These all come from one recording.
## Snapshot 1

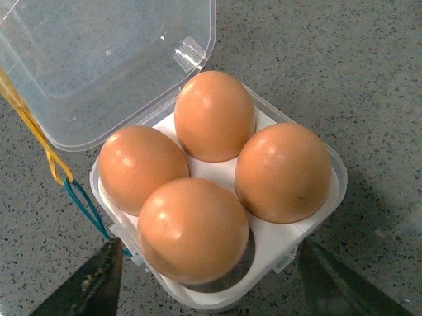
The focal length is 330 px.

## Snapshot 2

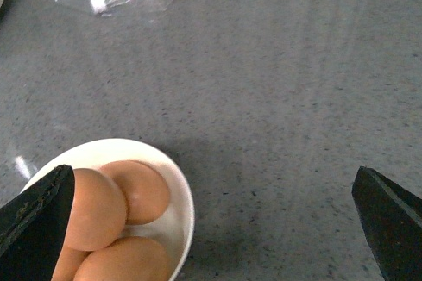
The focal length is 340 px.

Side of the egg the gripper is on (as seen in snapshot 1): left
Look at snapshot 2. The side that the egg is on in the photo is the left.
